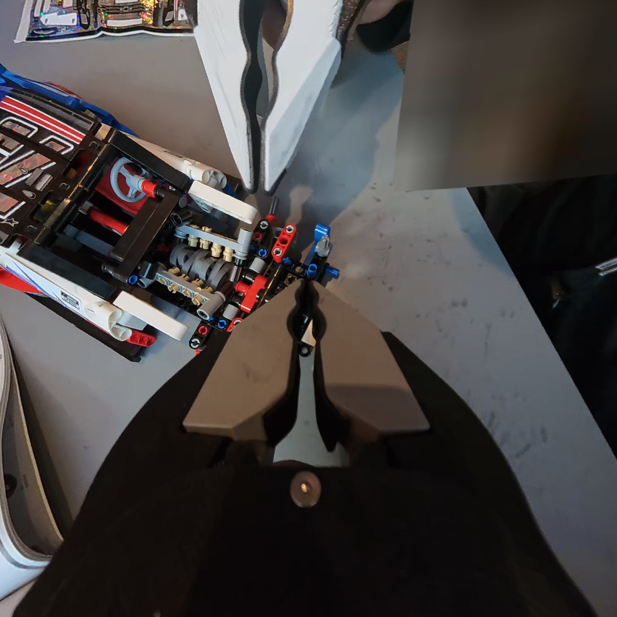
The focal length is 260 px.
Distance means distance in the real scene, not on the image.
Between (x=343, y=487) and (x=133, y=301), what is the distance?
13.0 cm

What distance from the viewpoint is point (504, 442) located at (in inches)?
5.96

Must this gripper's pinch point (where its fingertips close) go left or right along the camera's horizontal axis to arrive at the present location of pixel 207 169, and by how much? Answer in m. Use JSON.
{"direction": "left", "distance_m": 0.056}

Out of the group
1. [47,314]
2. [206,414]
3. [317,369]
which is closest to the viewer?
[206,414]

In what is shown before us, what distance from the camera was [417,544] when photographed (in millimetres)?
43

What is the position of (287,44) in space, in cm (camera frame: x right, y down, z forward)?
(-0.9, -10.7, 10.5)

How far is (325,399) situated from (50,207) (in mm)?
151

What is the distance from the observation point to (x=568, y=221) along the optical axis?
0.188 meters

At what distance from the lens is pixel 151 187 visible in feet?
0.454

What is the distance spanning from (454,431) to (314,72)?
0.456ft

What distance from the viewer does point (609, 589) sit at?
0.135m

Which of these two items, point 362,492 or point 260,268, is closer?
point 362,492

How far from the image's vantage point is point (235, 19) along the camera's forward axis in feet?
0.344

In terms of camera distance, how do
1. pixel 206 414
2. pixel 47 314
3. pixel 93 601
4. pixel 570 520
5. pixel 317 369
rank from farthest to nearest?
pixel 47 314 → pixel 570 520 → pixel 317 369 → pixel 206 414 → pixel 93 601

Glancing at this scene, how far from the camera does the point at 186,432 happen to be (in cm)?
6.4

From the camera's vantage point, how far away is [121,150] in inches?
5.05

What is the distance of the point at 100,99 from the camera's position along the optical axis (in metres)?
0.217

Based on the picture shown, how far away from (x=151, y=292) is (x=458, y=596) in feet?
0.587

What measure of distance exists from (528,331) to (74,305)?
26.4 cm

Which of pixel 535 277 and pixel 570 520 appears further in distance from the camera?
pixel 535 277

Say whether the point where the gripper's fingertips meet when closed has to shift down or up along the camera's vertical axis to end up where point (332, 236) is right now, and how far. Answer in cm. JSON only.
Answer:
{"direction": "up", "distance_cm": 3.7}

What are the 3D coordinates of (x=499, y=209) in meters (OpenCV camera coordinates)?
(0.165, -0.086, 0.224)

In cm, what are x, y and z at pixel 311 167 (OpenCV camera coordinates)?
(0.2, -10.7, 19.6)

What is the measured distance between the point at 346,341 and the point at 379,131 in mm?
188

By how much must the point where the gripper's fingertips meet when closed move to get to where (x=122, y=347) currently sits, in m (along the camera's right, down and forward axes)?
(-0.116, 0.039, 0.010)

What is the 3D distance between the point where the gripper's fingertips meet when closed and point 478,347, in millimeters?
115

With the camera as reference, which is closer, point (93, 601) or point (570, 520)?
point (93, 601)
